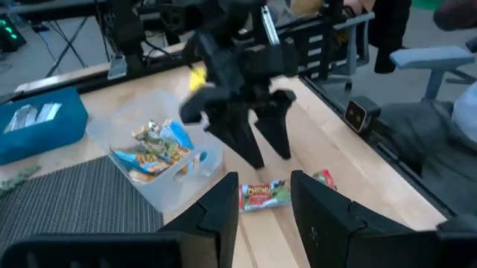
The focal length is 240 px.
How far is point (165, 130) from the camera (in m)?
0.405
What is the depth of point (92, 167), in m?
0.427
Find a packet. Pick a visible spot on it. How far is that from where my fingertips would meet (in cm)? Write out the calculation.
Where the fingertips would meet: at (262, 178), depth ≈ 11.0 cm
Packet: at (265, 196), depth ≈ 32.0 cm
Forward = object depth − fingertip depth = 32.0 − 11.0 = 21.0 cm
Right of the fingertips ≈ 2.3 cm
Down from the fingertips ≈ 6.0 cm
Total distance = √(forward² + right² + down²) = √(21.0² + 2.3² + 6.0²) = 22.0 cm
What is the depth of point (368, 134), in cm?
38.7
